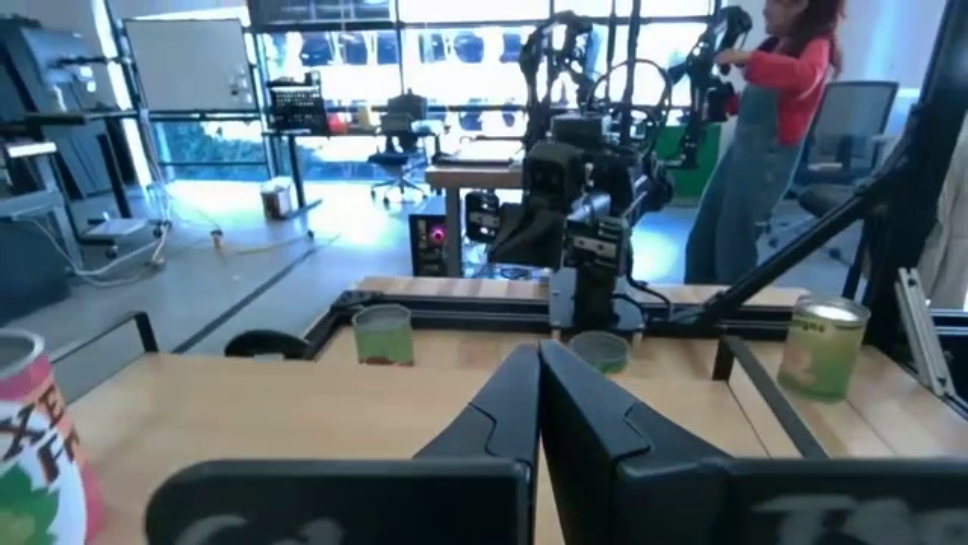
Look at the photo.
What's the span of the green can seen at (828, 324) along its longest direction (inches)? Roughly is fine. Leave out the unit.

4

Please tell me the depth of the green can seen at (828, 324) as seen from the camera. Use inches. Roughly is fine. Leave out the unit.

19

